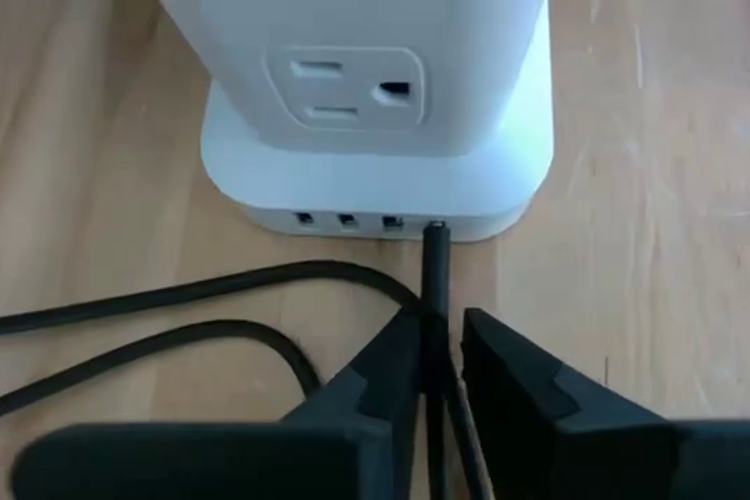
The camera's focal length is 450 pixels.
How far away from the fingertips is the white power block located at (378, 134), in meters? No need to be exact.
0.05 m
